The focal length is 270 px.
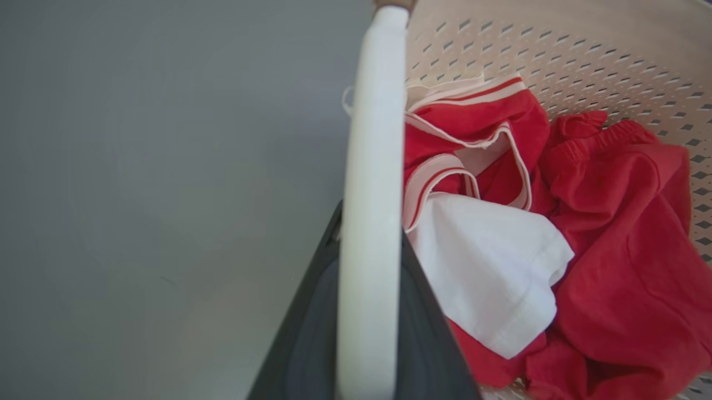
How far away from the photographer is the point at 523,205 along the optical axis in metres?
0.164

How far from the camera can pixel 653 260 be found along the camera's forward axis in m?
0.141

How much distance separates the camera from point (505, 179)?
174mm

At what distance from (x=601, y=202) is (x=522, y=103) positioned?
0.230ft

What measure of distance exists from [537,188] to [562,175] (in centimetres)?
1.5

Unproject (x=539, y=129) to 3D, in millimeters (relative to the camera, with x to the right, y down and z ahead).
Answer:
(110, -37, 159)

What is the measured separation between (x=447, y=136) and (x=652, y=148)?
0.118 meters

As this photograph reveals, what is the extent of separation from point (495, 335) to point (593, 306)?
5.7cm

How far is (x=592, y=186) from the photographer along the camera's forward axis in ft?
0.498

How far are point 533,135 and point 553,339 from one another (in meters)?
0.120

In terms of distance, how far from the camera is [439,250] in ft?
0.494

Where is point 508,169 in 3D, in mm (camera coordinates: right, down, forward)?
(97, -14, 171)

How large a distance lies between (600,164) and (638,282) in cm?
6.9

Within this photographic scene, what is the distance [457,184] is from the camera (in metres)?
0.166

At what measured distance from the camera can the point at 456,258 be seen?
146 millimetres

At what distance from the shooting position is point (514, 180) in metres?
0.170

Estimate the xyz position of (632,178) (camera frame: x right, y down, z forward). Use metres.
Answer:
(0.155, -0.007, 0.144)

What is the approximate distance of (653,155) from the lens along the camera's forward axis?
0.141 m
